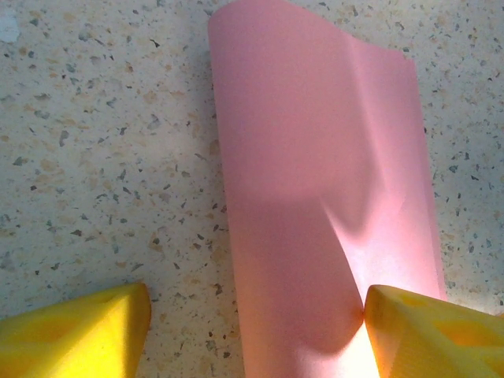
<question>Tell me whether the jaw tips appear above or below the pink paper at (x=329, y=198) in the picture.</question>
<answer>below</answer>
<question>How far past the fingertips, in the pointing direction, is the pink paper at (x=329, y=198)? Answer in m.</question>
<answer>around 0.014 meters</answer>
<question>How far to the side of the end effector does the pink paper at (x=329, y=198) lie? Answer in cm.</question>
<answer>right 2.2 centimeters</answer>
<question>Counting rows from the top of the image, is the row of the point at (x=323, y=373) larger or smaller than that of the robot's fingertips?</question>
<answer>larger</answer>
